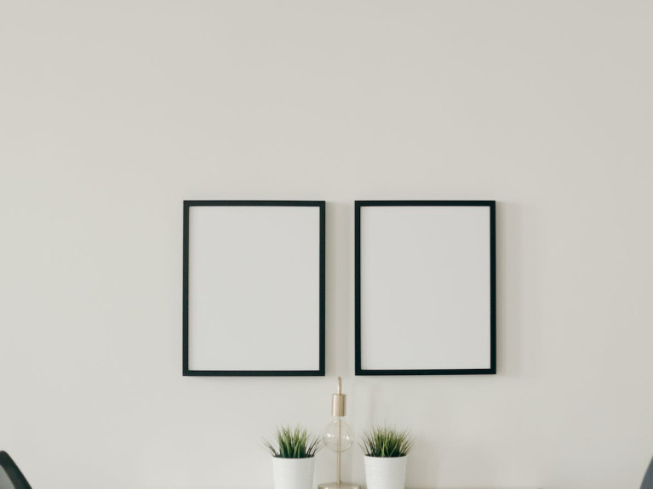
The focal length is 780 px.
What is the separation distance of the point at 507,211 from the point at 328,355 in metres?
0.72

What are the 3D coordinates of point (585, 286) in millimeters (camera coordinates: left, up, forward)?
(-804, -130, 2400)

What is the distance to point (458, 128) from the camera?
2.42 metres

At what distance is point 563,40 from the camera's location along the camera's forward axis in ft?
8.00

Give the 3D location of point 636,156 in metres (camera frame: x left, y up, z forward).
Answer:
(-0.97, 0.28, 2.42)

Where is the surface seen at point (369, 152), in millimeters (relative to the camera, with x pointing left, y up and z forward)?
(-133, 287, 2418)

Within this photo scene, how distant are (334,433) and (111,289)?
2.65ft

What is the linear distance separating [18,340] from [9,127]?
662 mm

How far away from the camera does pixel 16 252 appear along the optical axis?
241 centimetres

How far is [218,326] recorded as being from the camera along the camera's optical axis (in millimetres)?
2375

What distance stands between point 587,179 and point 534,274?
1.12 feet

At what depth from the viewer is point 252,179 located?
2414mm

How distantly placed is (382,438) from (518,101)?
1.12 m

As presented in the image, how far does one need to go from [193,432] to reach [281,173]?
2.76 ft

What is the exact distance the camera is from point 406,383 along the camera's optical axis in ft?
7.84

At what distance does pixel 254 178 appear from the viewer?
2.41 m

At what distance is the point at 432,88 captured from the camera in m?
2.43

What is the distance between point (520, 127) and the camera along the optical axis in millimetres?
2422
